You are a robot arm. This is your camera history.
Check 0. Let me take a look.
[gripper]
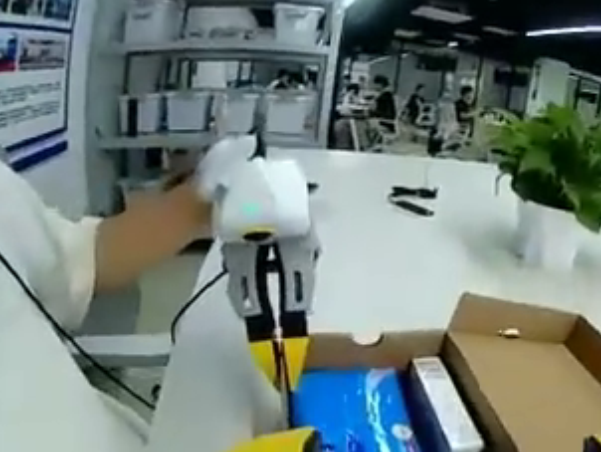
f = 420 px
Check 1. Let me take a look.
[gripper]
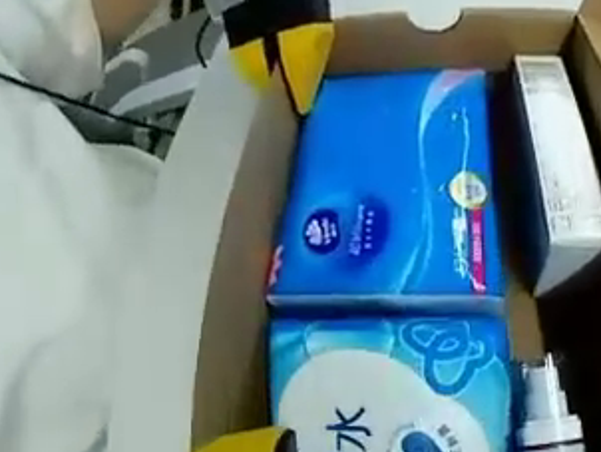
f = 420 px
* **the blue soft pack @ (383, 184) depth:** 0.177 m
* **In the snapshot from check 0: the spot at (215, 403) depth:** 0.402 m
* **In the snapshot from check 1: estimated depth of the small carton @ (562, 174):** 0.146 m
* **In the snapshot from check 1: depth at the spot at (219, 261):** 0.154 m
